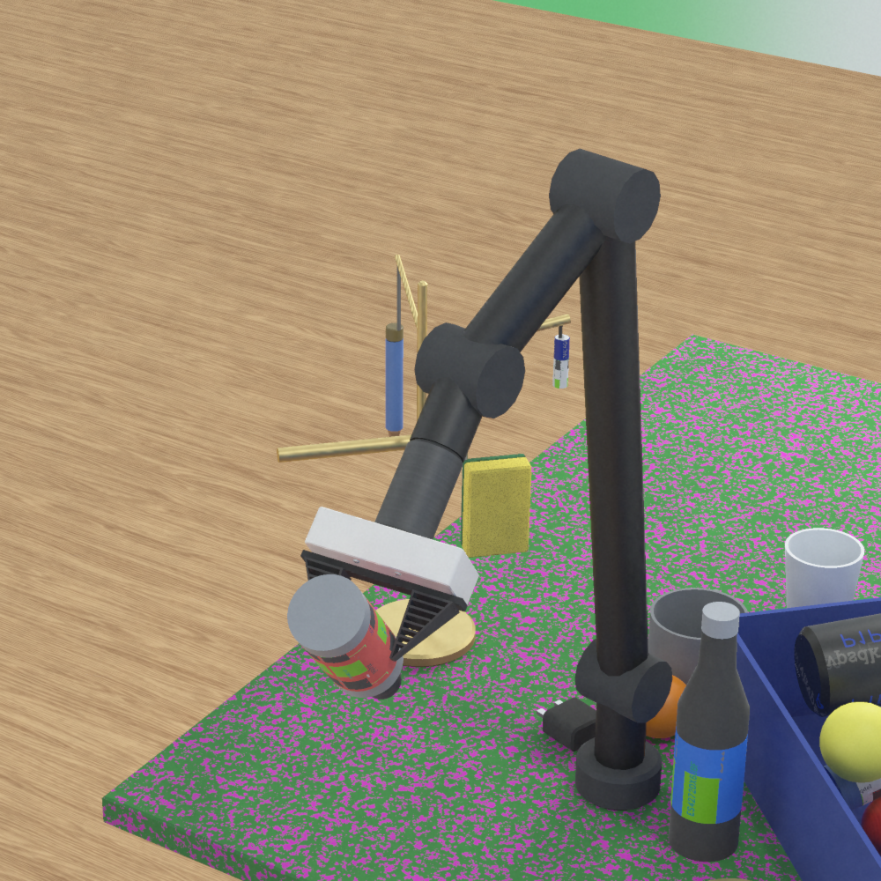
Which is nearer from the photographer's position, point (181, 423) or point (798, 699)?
point (798, 699)

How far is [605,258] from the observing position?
70.66 inches

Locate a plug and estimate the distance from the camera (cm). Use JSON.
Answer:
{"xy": [569, 722], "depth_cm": 214.2}

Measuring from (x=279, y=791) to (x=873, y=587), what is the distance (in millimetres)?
686

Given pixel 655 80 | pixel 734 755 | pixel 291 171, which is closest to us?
pixel 734 755

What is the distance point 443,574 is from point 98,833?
6.331ft

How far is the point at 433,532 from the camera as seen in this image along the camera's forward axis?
1.758 m

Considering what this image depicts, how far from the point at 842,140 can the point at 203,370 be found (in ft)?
6.848

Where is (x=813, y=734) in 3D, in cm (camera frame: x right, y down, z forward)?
(34.3, 27.0, 217.0)

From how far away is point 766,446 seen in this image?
8.795 feet

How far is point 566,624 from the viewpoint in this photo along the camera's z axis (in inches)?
92.09

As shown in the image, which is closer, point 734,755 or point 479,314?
point 479,314

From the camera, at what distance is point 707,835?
1.992 meters

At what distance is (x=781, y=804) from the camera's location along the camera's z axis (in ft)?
6.614

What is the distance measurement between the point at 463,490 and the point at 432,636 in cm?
28.7

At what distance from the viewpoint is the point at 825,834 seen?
192.0 centimetres

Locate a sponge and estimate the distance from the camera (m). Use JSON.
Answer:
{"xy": [495, 505], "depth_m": 2.039}

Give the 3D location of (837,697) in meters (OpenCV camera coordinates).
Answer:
(0.342, 0.221, 2.036)

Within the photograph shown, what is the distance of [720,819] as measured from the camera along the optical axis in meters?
1.986
